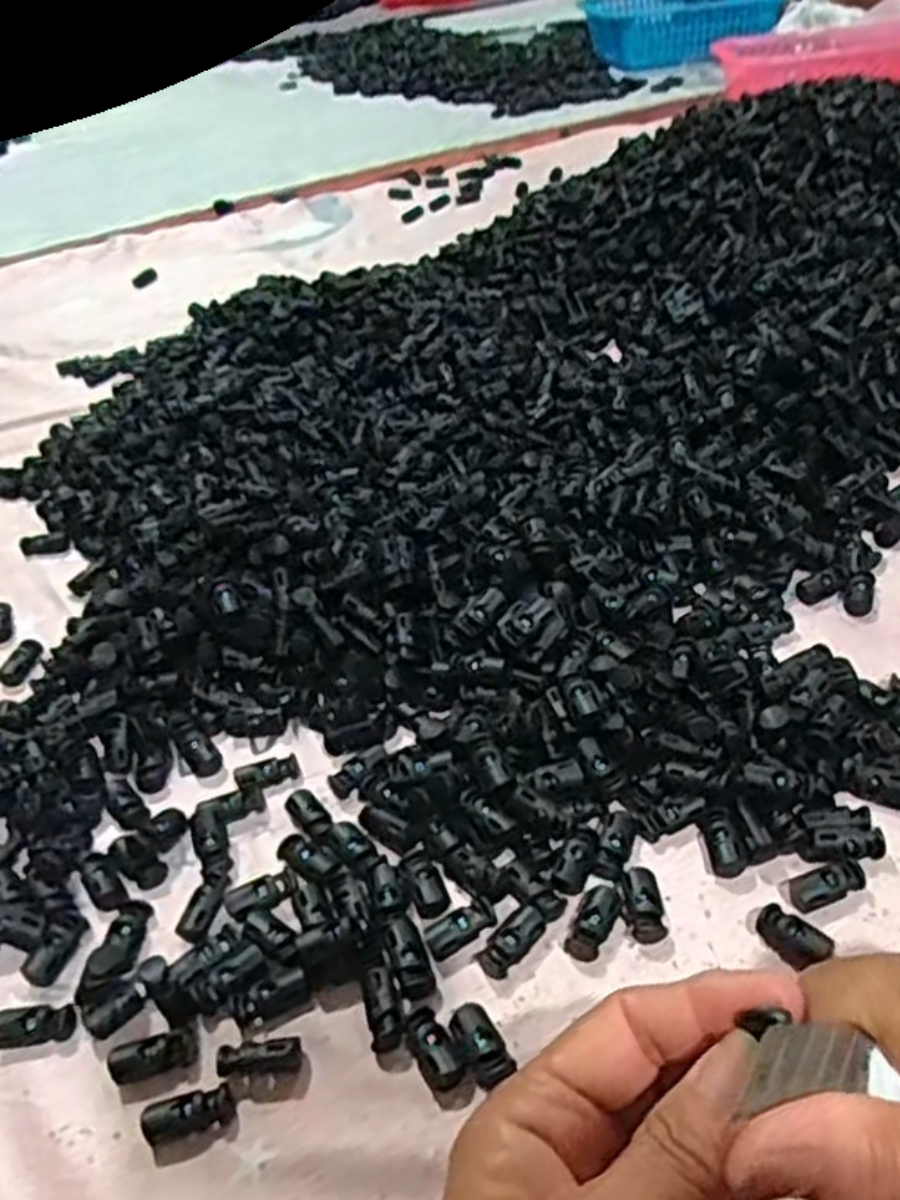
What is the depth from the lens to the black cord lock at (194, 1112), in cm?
30.8
